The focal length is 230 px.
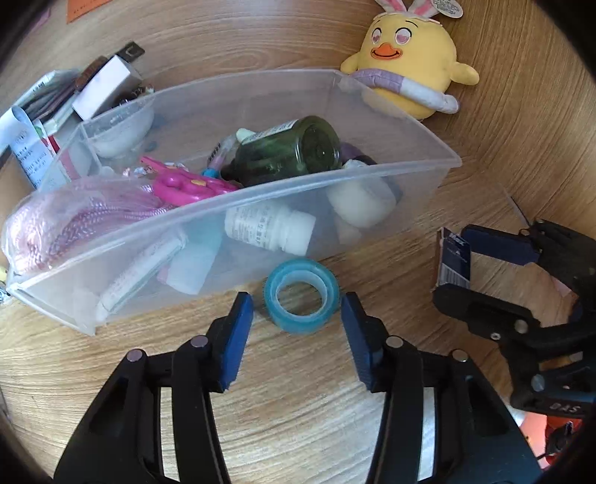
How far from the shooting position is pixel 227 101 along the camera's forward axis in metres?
0.173

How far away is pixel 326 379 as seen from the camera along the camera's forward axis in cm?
10.6

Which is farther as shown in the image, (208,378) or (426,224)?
(426,224)

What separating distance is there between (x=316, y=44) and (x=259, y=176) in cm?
29.6

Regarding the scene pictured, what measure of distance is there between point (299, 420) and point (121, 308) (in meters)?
0.116

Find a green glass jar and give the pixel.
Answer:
(289,151)

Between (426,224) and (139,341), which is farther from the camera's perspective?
(426,224)

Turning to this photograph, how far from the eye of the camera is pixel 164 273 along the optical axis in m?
0.089

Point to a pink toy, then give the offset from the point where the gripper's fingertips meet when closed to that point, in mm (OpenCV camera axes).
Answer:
(186, 184), offset (-65, -68, -10)

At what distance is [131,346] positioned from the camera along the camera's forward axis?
10.1 cm

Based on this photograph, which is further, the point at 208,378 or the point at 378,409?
the point at 378,409

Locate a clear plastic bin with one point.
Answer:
[428, 164]

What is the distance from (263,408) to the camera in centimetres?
9.4

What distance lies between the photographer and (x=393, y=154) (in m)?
0.157

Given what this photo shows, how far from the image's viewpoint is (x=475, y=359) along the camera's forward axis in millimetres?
109

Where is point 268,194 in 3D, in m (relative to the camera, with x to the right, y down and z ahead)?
(-0.010, -0.015, 0.074)

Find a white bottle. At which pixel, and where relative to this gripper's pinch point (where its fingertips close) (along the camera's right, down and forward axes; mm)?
(270, 227), offset (-11, -40, -38)

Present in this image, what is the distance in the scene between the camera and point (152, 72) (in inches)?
7.44

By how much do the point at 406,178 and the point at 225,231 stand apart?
0.284 ft

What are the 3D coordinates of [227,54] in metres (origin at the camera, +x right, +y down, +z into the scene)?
(-0.094, -0.249, 0.220)

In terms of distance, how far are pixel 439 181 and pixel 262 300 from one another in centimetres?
13.0
